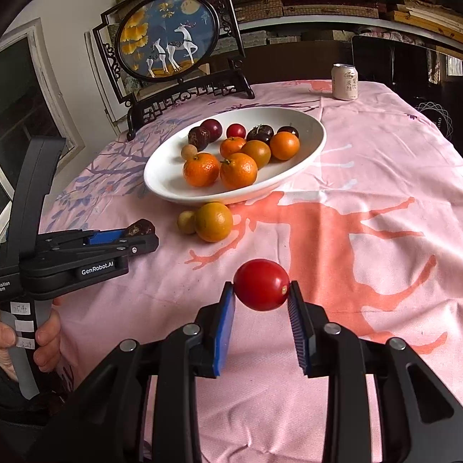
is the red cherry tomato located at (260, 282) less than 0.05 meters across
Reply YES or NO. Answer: YES
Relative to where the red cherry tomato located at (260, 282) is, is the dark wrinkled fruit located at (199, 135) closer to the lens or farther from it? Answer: Farther
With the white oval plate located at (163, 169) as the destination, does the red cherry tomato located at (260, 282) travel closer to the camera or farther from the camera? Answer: Farther
